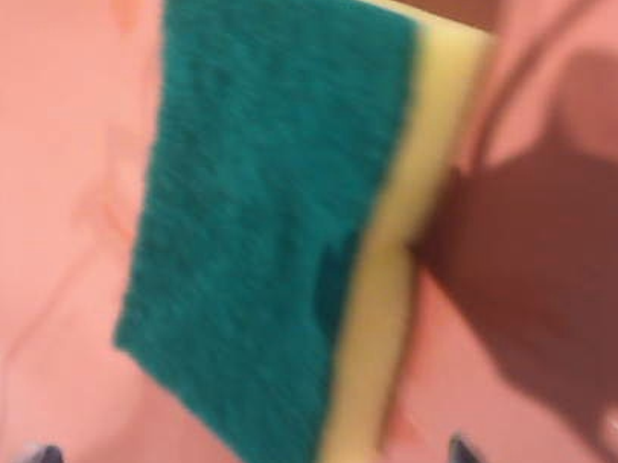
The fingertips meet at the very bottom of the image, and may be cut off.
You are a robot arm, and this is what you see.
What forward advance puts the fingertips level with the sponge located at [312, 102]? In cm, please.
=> About 6 cm
